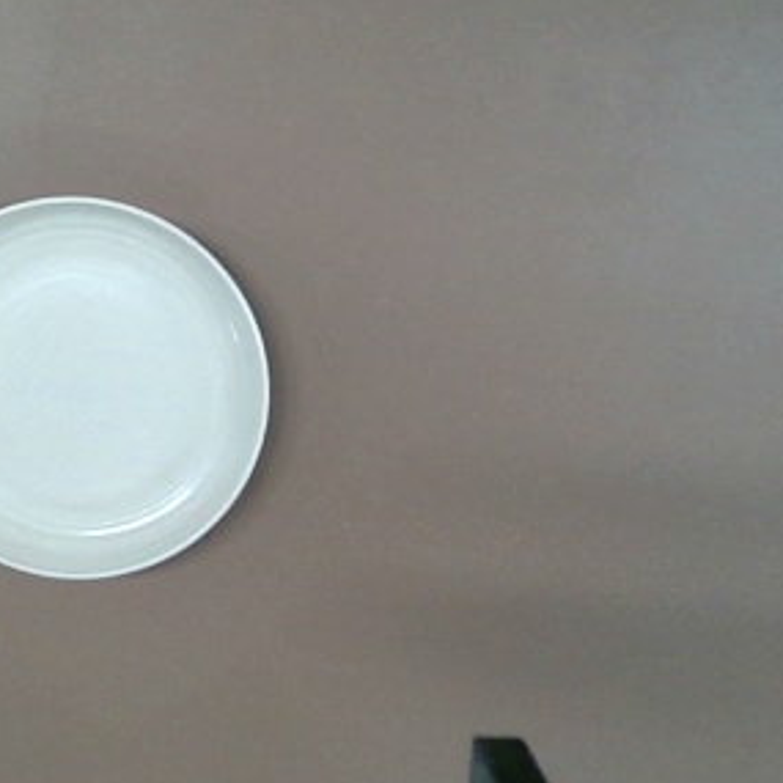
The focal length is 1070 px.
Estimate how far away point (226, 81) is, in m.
0.538
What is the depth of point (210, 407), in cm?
55.5
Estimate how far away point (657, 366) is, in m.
0.559
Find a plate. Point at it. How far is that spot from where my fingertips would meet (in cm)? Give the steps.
Where the fingertips would meet: pixel (167, 759), depth ≈ 16.4 cm
Plate: pixel (75, 361), depth ≈ 55.7 cm
Ahead = object depth − fingertip depth = 55.7 − 16.4 = 39.3 cm
Right of the fingertips ≈ -7.4 cm
Down from the fingertips ≈ -6.6 cm
Distance = √(ahead² + right² + down²) = √(39.3² + (-7.4)² + (-6.6)²) = 40.5 cm
